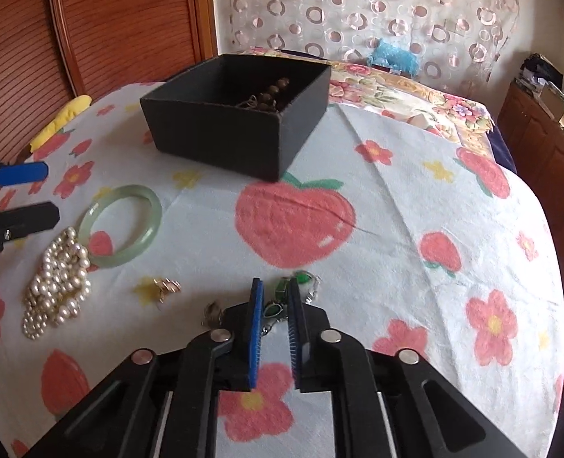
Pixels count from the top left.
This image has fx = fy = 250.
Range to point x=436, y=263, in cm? 14.2 centimeters
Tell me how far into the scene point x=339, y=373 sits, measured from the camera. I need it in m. 0.065 meters
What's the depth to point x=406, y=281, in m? 0.136 meters
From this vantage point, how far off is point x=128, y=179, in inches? 7.4 inches
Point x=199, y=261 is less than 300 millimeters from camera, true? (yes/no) Yes
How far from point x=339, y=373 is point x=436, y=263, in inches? 4.6 inches
